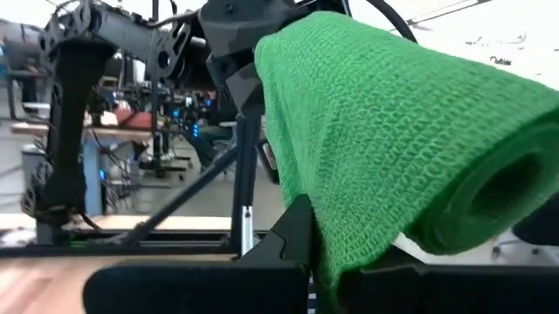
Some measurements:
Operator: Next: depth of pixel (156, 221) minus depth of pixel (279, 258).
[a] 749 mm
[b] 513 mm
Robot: b
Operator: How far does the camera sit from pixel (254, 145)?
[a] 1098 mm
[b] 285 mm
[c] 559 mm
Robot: c
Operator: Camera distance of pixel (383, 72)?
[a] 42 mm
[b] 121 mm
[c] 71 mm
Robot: c
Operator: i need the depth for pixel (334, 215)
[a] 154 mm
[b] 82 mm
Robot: b
